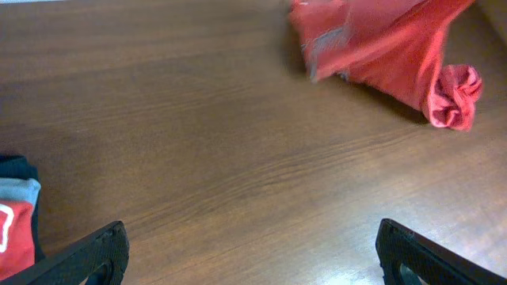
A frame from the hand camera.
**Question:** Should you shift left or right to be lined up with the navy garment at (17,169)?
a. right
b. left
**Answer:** b

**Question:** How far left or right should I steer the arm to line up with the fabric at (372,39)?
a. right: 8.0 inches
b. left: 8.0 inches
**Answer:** a

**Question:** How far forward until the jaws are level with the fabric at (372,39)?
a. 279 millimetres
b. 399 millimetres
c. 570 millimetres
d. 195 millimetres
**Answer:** b

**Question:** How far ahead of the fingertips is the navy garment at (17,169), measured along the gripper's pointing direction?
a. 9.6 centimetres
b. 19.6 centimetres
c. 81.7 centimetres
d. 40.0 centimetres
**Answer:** b

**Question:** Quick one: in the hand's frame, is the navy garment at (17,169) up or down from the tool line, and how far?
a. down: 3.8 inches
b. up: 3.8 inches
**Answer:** a

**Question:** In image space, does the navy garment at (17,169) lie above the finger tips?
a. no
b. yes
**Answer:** b

